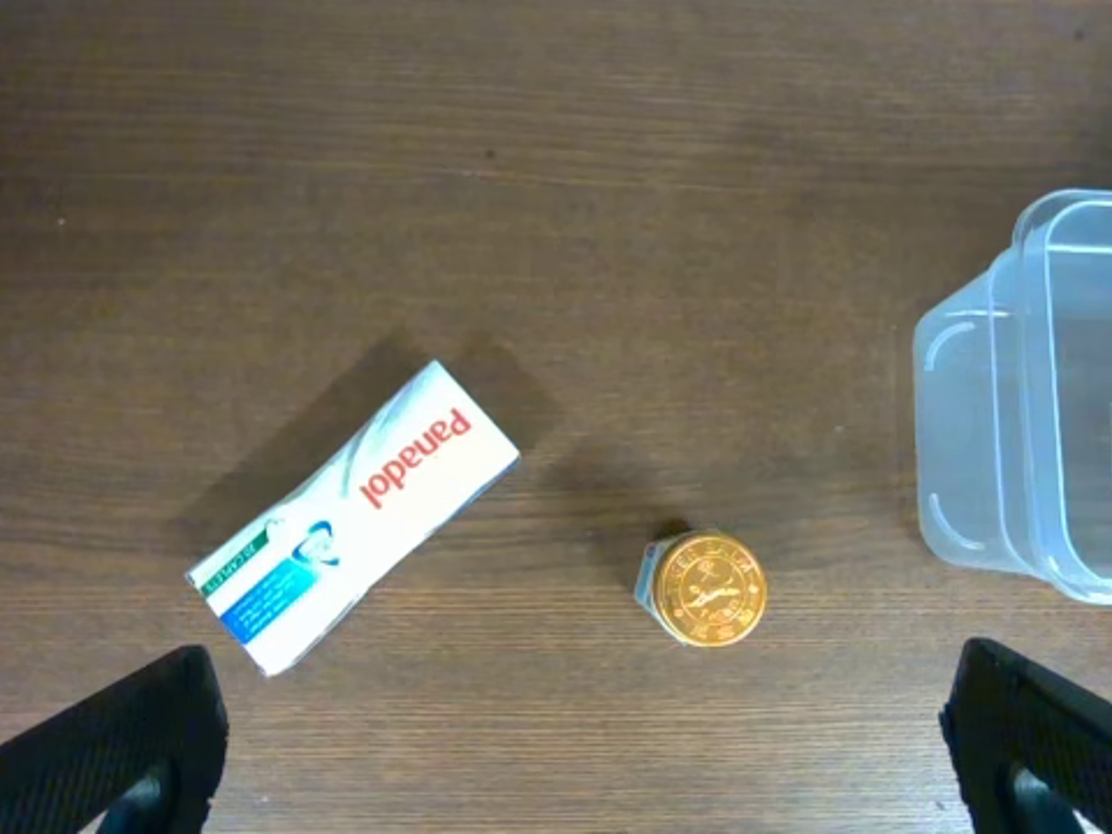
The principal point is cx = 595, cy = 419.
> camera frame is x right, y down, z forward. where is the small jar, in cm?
3.7, 5.6, 26.2
